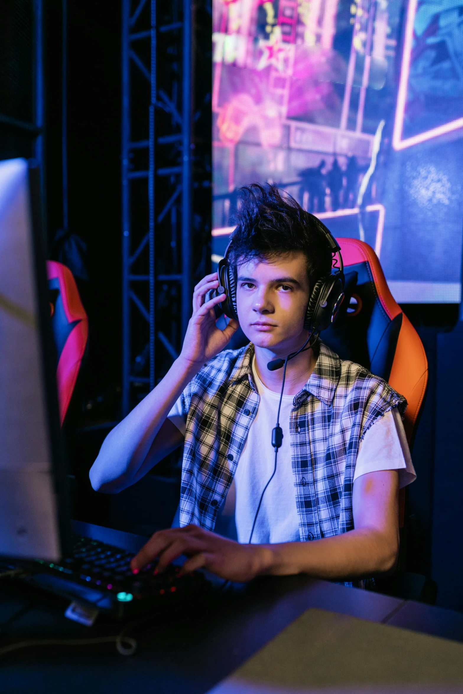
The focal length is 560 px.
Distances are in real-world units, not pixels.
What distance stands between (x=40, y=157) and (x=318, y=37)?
176 centimetres

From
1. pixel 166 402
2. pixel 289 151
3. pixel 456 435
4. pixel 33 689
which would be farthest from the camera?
pixel 289 151

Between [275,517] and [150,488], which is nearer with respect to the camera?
[275,517]

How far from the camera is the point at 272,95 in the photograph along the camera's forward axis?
2725 millimetres

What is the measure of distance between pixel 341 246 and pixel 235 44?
2.00m

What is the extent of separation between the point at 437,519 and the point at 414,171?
4.43 feet

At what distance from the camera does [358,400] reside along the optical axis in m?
1.13

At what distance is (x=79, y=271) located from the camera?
3416 millimetres

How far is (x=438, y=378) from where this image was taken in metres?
1.84

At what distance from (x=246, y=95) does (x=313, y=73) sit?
38 cm

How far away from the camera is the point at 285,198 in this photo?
1.29m

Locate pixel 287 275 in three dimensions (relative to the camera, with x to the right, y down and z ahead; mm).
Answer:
(115, -147, 1147)

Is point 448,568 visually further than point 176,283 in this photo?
No

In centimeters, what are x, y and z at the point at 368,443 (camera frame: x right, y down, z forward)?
(26, 18, 107)

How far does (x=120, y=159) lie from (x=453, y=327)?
104 inches

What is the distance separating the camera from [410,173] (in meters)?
2.29

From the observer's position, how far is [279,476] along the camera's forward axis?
1.18m

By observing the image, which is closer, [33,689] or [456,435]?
[33,689]

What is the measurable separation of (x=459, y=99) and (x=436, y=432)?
1.31m

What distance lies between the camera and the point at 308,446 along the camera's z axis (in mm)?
1159

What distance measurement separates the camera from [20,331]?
49 cm

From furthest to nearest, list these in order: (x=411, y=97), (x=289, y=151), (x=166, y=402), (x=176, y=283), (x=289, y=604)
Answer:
(x=176, y=283), (x=289, y=151), (x=411, y=97), (x=166, y=402), (x=289, y=604)

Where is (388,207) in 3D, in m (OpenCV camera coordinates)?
(0.66, -0.59, 2.35)
